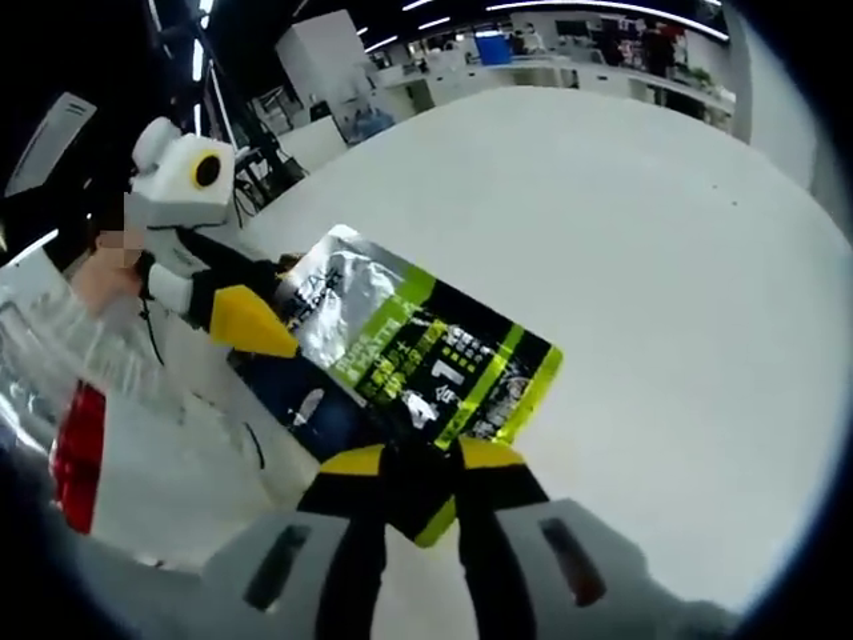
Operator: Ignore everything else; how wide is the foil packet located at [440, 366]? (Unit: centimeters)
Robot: 7.2
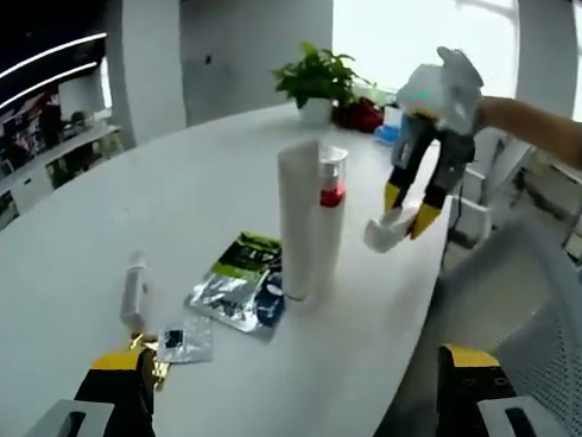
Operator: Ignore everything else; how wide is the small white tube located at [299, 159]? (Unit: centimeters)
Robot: 2.8
